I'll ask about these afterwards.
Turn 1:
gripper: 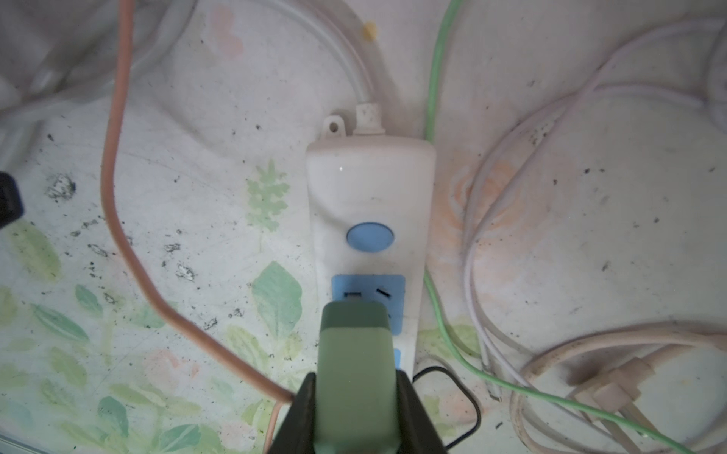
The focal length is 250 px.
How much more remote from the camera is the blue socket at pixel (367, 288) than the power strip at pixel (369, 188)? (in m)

0.020 meters.

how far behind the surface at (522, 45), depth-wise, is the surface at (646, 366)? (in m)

0.053 meters.

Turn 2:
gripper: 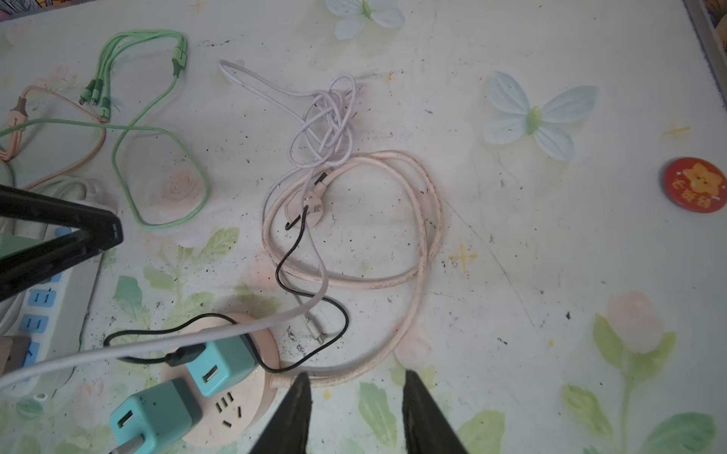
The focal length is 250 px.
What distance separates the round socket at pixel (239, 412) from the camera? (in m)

0.215 meters.

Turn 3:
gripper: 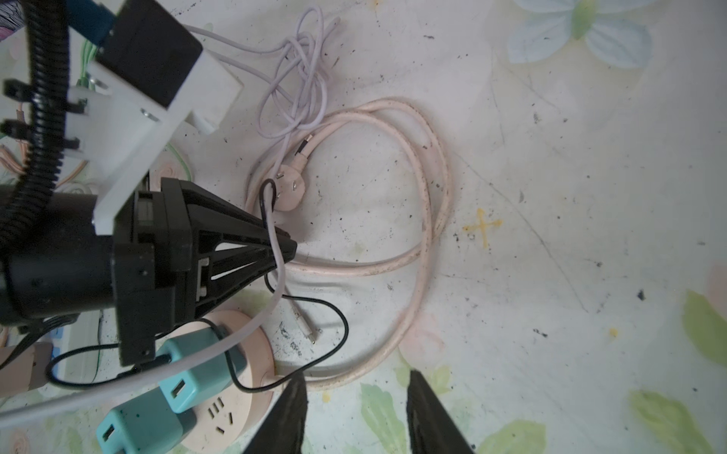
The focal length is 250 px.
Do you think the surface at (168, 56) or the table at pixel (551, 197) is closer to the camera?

The surface at (168, 56).

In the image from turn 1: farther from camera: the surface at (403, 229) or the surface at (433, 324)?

The surface at (433, 324).

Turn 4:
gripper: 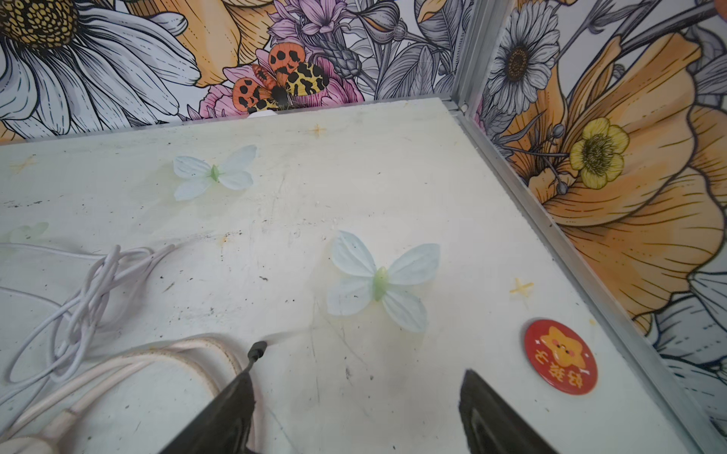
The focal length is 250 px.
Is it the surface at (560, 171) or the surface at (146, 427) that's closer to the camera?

The surface at (146, 427).

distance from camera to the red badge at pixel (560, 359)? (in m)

0.185 meters.

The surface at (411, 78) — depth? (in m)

0.428 meters.

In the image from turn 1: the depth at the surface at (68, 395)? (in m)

0.195 meters.

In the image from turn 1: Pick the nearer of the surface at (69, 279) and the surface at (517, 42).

The surface at (517, 42).

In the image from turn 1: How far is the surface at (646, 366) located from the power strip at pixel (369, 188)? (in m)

0.207 meters.

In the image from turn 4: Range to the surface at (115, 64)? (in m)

0.343 meters.

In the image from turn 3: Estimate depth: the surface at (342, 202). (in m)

0.219 meters.

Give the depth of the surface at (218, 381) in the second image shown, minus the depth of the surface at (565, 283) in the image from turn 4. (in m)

-0.047 meters.

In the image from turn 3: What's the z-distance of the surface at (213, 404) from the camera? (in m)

0.204 meters.

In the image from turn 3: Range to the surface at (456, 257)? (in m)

0.188 meters.

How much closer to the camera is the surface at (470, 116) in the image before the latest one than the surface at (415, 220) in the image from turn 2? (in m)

0.062 meters.

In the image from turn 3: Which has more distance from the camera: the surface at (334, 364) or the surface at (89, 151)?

The surface at (334, 364).

